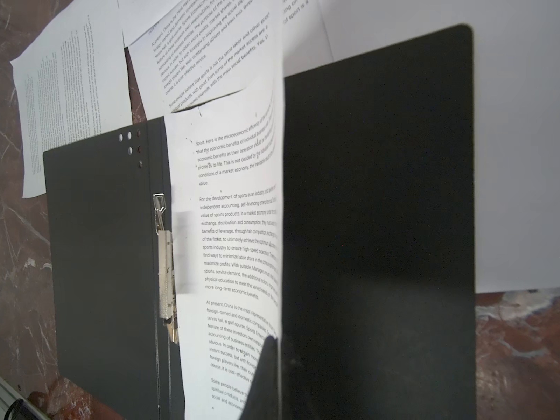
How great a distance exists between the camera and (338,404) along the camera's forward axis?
0.155 m

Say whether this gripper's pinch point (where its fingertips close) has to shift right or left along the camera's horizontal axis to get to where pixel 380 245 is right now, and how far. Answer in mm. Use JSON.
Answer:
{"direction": "right", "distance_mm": 62}

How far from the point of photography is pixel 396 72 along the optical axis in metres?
0.134

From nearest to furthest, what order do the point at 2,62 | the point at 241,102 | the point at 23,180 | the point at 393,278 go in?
the point at 393,278
the point at 241,102
the point at 23,180
the point at 2,62

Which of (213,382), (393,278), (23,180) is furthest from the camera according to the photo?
(23,180)

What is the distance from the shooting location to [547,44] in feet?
0.355

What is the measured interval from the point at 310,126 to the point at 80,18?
0.337 meters

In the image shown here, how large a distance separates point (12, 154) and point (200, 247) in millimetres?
463

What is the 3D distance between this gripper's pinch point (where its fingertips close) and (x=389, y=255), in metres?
0.084

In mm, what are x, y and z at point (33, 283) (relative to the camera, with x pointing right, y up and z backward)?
(-406, -113, -380)

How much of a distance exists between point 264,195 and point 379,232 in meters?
0.080

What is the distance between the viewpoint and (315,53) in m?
0.155

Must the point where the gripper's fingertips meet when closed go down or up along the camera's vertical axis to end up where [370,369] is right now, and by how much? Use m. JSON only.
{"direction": "down", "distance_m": 0.040}

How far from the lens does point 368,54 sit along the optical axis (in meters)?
0.140

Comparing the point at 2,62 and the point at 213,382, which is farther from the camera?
the point at 2,62

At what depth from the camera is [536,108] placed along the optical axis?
11.0cm

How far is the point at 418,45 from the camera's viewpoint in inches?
5.09

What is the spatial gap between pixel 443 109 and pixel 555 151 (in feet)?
0.158

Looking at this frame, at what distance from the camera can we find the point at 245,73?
18.0 centimetres

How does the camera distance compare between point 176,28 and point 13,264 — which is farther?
point 13,264

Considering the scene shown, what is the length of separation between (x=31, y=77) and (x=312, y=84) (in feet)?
1.525

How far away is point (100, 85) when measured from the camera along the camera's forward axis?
0.270m

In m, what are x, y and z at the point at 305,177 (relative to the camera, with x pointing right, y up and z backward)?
(0.017, 0.020, -0.160)

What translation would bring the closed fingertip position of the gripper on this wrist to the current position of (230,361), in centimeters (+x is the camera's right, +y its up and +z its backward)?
(-3.8, -6.5, -9.8)

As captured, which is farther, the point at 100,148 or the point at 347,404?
the point at 100,148

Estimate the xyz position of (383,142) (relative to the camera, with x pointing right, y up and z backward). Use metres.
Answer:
(0.060, 0.037, -0.139)

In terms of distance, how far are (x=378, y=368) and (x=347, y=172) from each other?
112 mm
